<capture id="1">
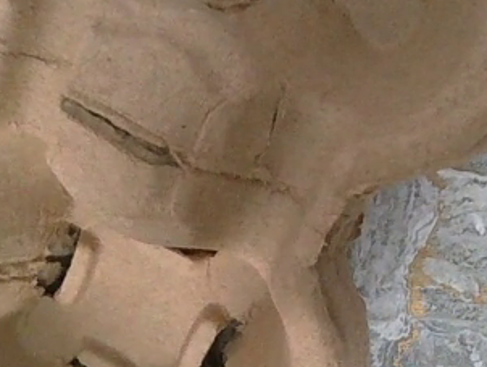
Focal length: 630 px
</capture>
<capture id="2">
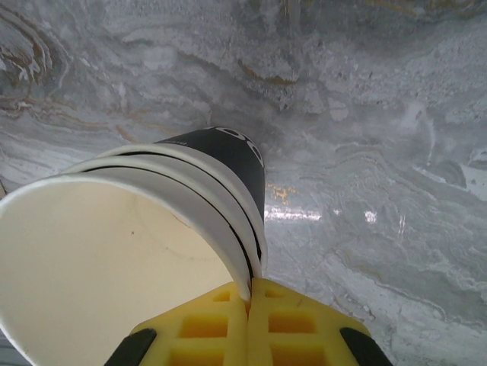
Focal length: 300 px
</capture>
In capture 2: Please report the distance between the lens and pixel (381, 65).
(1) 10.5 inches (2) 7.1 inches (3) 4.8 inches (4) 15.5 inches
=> 2
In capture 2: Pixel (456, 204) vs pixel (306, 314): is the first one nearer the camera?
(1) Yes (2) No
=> 2
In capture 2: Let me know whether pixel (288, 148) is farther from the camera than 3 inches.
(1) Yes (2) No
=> 1
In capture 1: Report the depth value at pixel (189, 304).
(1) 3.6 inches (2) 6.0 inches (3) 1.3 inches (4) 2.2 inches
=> 2
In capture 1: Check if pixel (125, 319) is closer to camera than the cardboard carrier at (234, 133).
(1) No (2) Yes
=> 1
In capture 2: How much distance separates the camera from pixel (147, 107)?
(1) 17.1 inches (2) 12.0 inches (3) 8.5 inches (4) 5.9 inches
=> 3
